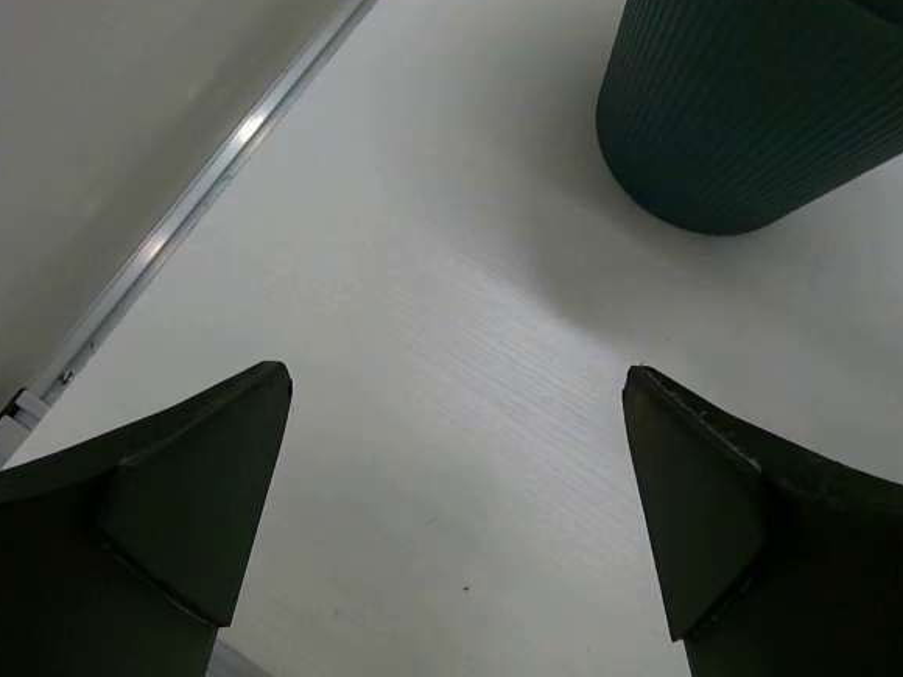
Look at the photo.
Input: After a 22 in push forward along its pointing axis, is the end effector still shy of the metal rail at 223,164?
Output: no
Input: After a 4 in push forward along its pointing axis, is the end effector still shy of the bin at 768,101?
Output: yes
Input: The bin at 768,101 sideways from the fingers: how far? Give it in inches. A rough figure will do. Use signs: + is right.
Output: 5
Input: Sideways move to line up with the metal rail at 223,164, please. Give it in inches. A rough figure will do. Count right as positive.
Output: -7
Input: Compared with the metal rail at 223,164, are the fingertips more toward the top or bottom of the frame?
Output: bottom
